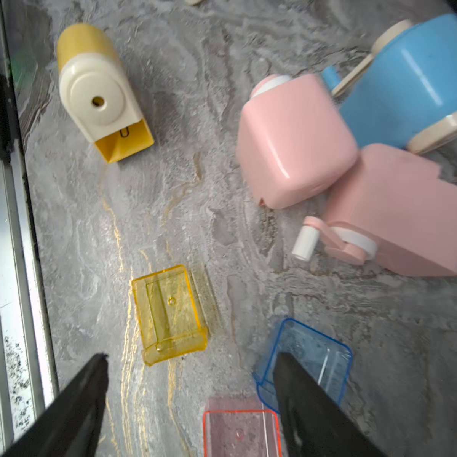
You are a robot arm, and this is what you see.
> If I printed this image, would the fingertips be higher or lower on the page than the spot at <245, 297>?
lower
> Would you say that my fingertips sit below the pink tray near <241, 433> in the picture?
no
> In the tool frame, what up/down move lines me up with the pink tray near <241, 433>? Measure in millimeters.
132 mm down
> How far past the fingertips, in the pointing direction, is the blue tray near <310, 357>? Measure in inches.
2.9 in
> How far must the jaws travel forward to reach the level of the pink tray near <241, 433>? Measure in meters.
0.046 m
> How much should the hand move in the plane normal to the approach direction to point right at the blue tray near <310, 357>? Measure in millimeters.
90 mm right; 89 mm down
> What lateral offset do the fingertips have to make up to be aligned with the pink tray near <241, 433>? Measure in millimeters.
36 mm right
